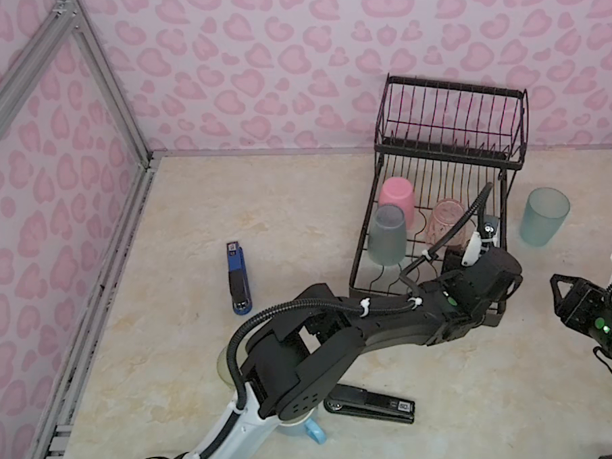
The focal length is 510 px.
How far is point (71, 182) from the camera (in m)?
0.993
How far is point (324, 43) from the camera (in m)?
1.043
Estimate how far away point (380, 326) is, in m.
0.582
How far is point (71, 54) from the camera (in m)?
0.981
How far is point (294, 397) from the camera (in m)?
0.523
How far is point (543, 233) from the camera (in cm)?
103.7
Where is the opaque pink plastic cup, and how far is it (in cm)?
(398, 191), 99.0 cm
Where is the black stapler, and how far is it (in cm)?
(340, 397), 80.6 cm
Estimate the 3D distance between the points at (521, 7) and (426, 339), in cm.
68.2
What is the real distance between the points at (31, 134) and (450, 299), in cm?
75.2
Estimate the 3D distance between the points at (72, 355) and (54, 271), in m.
0.167
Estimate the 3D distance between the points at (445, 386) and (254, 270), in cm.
43.1
